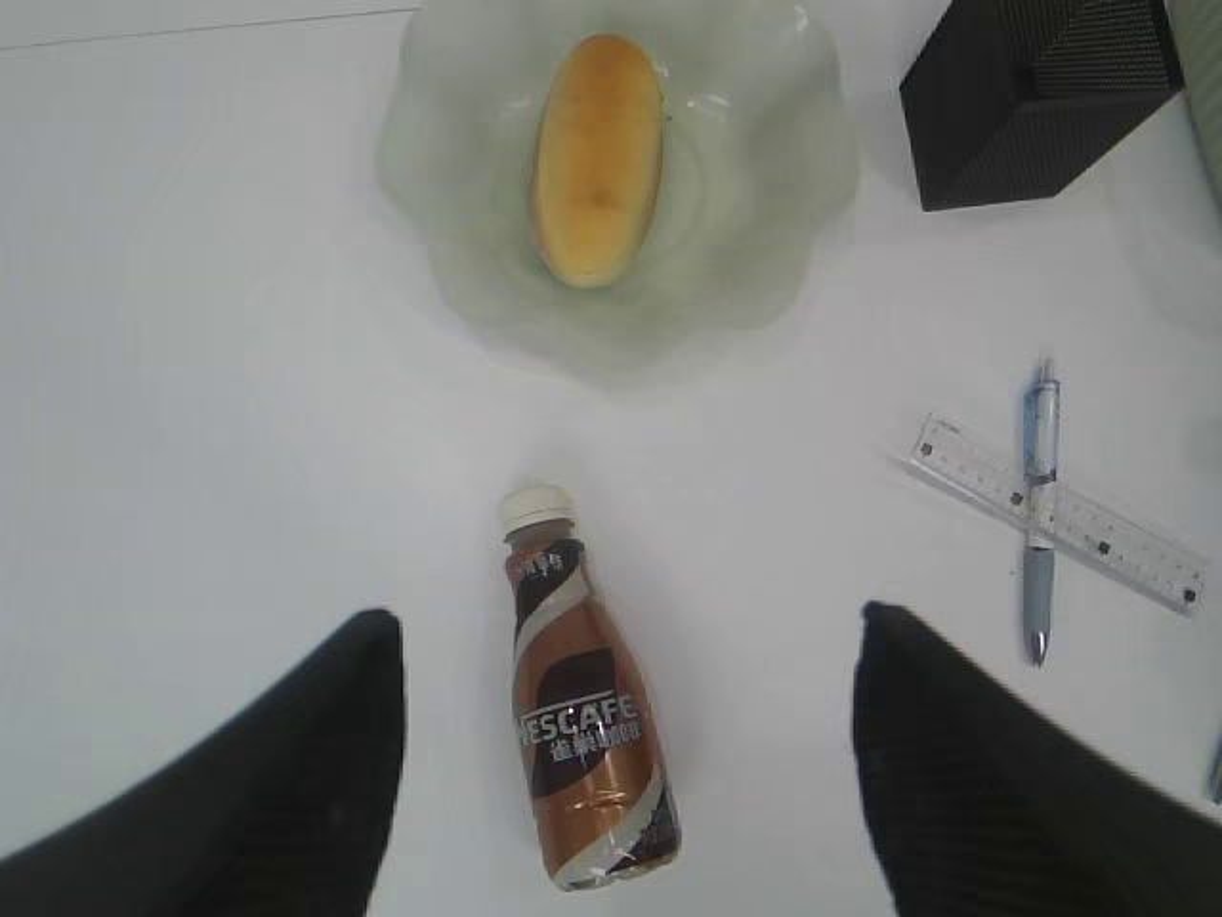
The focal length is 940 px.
the coffee bottle at pixel (587, 719) span across = 5.5cm
the coffee bottle at pixel (587, 719) tip-to-tip length = 16.3cm
